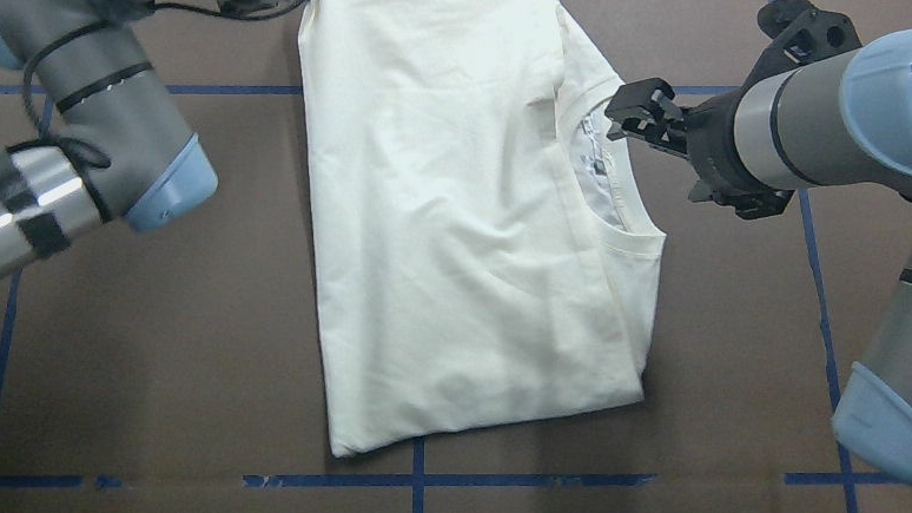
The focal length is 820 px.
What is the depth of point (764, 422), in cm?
78.2
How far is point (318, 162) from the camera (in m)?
0.832
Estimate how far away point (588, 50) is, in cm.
91.1
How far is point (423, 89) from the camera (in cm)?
89.5
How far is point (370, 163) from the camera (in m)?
0.848
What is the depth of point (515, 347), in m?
0.793
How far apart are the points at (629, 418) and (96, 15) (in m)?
0.577
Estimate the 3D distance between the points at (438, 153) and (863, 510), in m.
0.522
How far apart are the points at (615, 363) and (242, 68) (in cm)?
50.0
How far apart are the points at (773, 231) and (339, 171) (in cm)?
45.0
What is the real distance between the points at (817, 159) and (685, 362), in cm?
38.0
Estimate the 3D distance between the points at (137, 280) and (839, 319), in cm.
69.8
